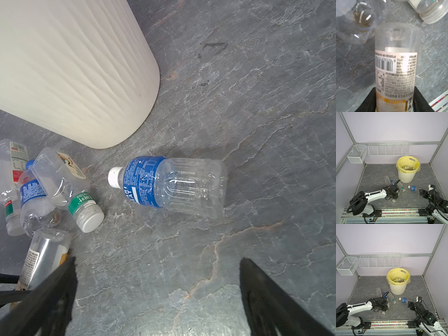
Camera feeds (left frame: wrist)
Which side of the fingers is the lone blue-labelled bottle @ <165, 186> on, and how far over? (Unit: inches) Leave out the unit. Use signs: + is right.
0.4

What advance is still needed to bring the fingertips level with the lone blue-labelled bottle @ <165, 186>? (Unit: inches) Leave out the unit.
4.7

